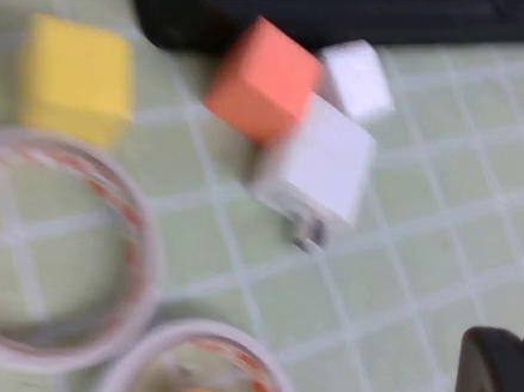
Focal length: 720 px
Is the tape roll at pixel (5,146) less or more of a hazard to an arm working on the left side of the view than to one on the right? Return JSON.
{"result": "more"}

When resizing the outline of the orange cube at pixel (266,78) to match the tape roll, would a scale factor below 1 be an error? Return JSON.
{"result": "yes"}

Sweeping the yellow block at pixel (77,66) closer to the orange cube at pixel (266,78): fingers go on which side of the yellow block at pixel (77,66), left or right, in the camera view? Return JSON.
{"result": "left"}

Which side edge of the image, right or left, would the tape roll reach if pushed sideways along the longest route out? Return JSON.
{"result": "right"}

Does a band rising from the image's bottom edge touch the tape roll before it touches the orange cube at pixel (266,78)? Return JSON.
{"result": "yes"}

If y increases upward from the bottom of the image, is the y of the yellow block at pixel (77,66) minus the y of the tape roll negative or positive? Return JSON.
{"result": "positive"}

